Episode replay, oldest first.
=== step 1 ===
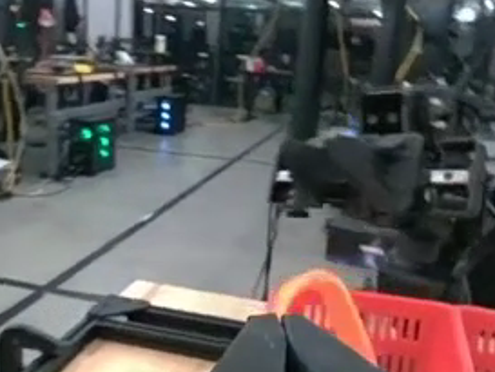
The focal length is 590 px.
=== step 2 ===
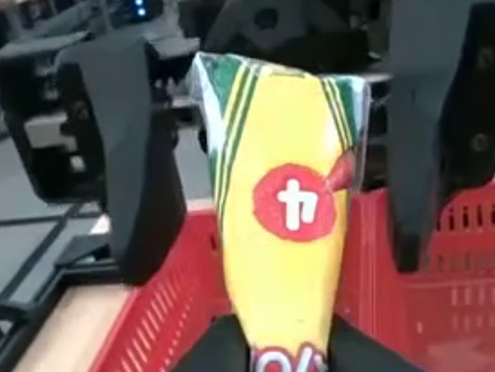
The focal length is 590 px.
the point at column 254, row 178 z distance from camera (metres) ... 0.10
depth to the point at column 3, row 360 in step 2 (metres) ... 0.53
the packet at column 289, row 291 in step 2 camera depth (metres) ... 0.09
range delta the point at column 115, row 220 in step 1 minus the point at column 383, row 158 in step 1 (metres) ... 3.30
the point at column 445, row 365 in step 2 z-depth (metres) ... 0.27
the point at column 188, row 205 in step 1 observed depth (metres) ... 4.16
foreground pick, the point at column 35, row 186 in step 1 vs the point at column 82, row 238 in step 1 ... point at column 82, row 238 in step 1
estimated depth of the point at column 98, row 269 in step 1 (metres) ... 2.98
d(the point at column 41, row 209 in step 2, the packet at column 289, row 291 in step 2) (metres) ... 3.00
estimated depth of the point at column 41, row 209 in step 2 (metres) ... 2.90
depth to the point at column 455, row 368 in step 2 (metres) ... 0.27
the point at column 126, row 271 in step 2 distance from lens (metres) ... 0.12
